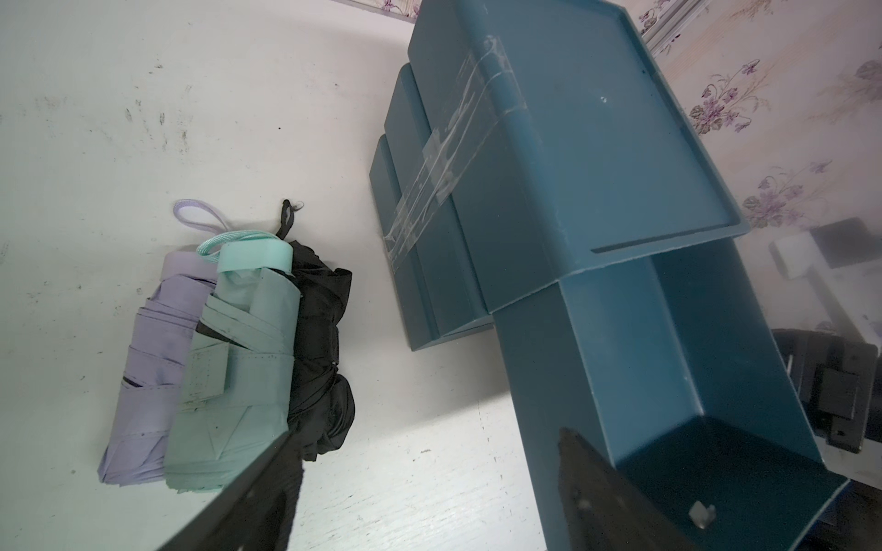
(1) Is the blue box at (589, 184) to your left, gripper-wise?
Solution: Nope
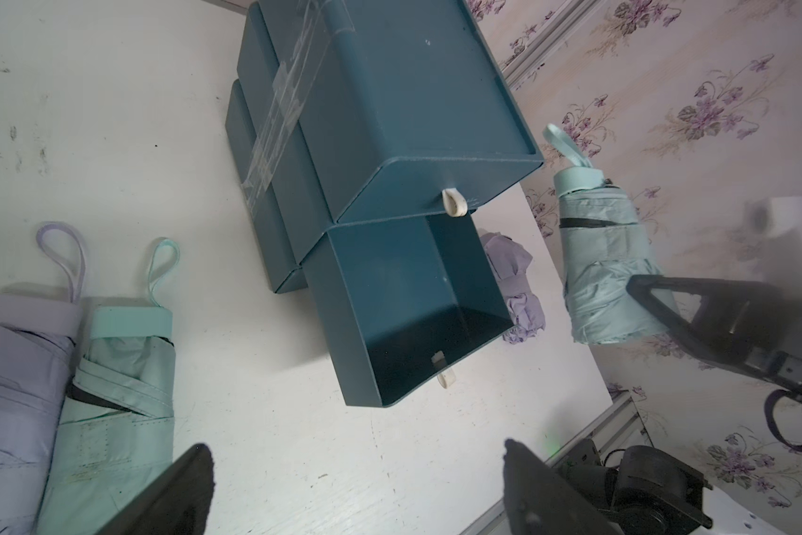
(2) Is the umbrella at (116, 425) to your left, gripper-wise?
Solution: Yep
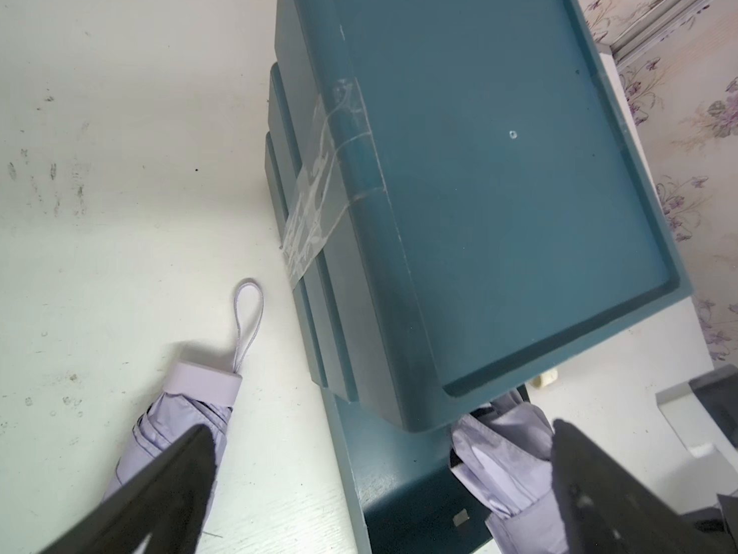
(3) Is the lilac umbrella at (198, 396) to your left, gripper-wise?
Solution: Yep
